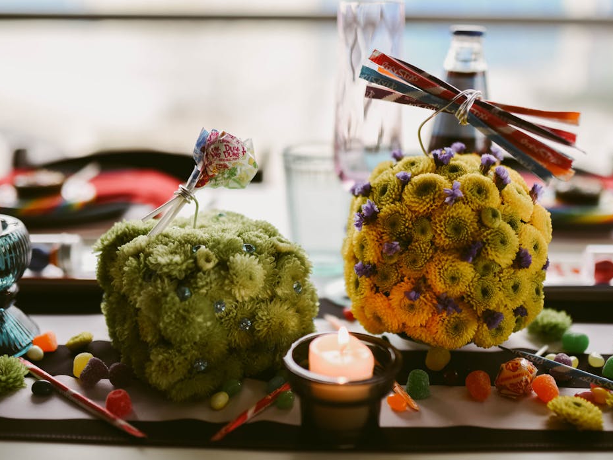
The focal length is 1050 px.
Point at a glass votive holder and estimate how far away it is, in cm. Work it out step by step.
Location: (342, 398)
Opposite edges: (302, 421), (401, 353)
Size in the image = sqrt((401 - 302)^2 + (421 - 353)^2) = 120 px
Physical size: about 7.3 cm
Distance from the camera = focal length * physical size / size in the image = 1050 * 7.3 / 120 = 63.9 cm
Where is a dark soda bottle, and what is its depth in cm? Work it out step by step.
Location: (463, 79)
Opposite edges: (457, 141), (469, 25)
Size in the image = sqrt((469 - 457)^2 + (141 - 25)^2) = 117 px
Physical size: about 8.8 cm
Distance from the camera = focal length * physical size / size in the image = 1050 * 8.8 / 117 = 79.0 cm
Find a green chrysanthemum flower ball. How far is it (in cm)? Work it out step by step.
Location: (203, 301)
Opposite edges: (102, 302), (318, 299)
Size in the image = sqrt((318 - 102)^2 + (302 - 299)^2) = 216 px
Physical size: about 14.2 cm
Distance from the camera = focal length * physical size / size in the image = 1050 * 14.2 / 216 = 69.0 cm
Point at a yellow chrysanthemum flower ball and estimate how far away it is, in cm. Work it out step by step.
Location: (445, 250)
Opposite edges: (347, 238), (547, 262)
Size in the image = sqrt((547 - 347)^2 + (262 - 238)^2) = 201 px
Physical size: about 13.6 cm
Distance from the camera = focal length * physical size / size in the image = 1050 * 13.6 / 201 = 71.0 cm
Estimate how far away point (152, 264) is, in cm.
67.3
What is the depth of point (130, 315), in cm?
69.7
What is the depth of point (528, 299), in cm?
72.0
